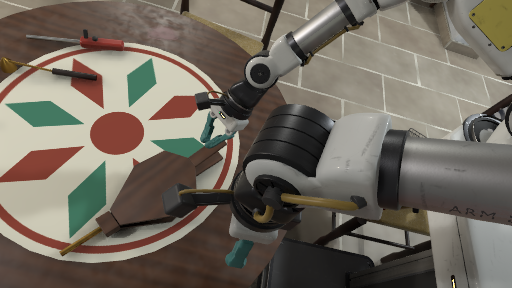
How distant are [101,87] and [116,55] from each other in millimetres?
116

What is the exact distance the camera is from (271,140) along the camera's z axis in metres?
0.23

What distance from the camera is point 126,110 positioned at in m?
0.82

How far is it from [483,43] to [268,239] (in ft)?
1.37

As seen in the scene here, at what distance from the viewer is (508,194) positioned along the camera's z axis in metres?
0.17

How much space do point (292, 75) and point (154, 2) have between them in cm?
101.5

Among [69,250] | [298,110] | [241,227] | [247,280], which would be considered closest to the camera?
[298,110]

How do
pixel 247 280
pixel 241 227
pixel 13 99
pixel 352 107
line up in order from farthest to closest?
pixel 352 107
pixel 13 99
pixel 247 280
pixel 241 227

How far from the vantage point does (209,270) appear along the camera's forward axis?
2.239ft

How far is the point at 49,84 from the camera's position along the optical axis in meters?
0.80

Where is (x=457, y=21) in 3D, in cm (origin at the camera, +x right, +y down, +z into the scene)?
(30.1, -18.3, 48.5)

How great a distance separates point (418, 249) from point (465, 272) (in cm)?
102.3

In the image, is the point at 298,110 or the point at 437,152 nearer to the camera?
the point at 437,152

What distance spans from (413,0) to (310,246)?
262.8 centimetres

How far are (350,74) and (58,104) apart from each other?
6.134 ft

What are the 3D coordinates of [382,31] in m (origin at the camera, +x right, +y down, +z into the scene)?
(1.000, -0.889, 2.564)

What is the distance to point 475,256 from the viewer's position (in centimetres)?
45.1

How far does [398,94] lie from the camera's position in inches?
88.39

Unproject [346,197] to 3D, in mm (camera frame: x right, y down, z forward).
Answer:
(59, 35, 212)

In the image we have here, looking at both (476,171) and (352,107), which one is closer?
(476,171)

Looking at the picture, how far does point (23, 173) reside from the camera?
2.254ft

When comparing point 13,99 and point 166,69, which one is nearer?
point 13,99

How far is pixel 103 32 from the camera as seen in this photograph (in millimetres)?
923
